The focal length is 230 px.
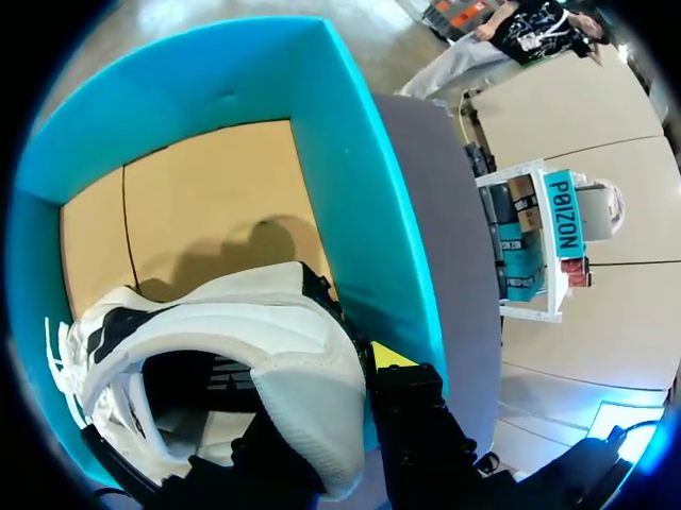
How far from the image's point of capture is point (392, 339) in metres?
0.162

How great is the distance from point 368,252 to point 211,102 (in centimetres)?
20.2

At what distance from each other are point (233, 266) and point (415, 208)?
23.7 cm

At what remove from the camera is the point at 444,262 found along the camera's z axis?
1.036ft

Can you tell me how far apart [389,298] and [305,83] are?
19.1cm

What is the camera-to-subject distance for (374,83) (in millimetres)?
1209

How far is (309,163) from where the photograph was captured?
198mm

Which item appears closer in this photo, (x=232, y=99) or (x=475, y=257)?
(x=232, y=99)

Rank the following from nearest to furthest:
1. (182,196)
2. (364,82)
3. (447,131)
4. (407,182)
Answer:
(364,82)
(182,196)
(407,182)
(447,131)

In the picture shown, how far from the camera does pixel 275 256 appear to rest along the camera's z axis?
0.210m

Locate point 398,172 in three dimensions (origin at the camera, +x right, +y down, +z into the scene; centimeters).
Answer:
(2.3, -4.7, 11.2)

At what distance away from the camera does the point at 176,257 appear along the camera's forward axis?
6.55 inches

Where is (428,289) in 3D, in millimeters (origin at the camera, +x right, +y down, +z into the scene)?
(40, 16, 118)

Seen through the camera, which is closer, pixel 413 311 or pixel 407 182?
pixel 413 311

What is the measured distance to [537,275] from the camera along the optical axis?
1010 mm

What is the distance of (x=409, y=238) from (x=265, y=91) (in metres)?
0.194

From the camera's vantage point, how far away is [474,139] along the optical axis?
5.517ft
